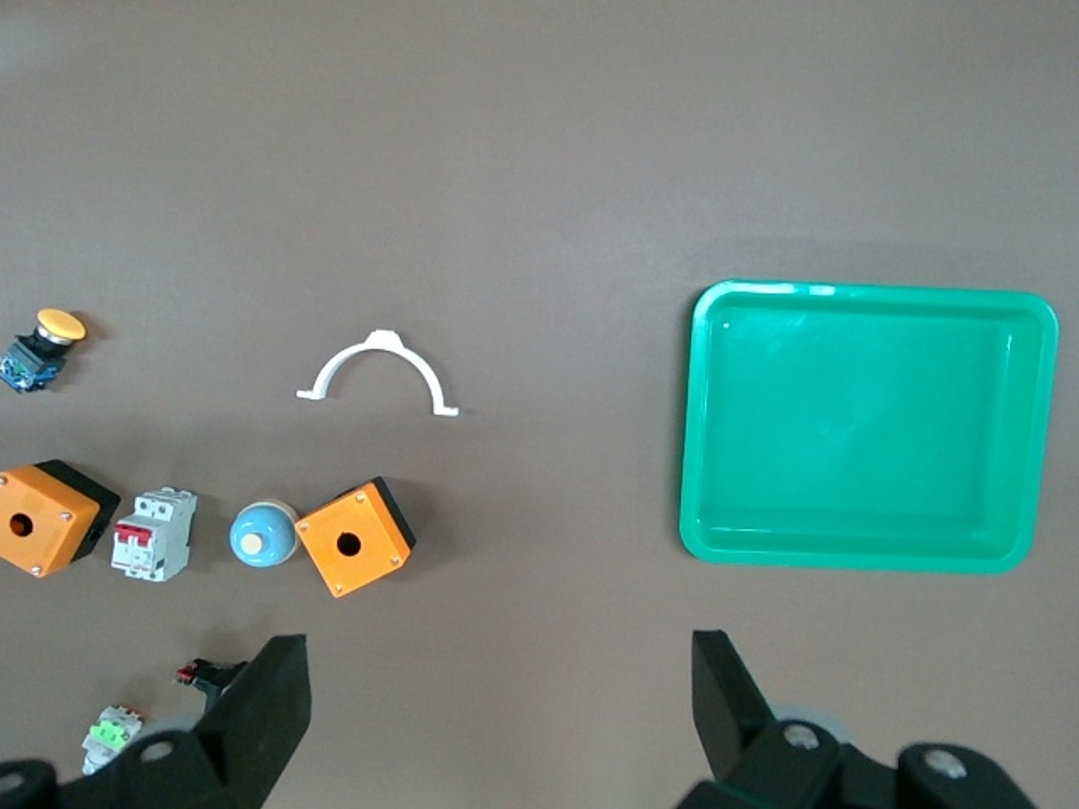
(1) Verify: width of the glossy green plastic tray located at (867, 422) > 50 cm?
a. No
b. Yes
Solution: a.
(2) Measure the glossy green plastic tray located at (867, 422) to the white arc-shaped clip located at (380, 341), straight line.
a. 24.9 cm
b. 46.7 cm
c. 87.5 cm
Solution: b.
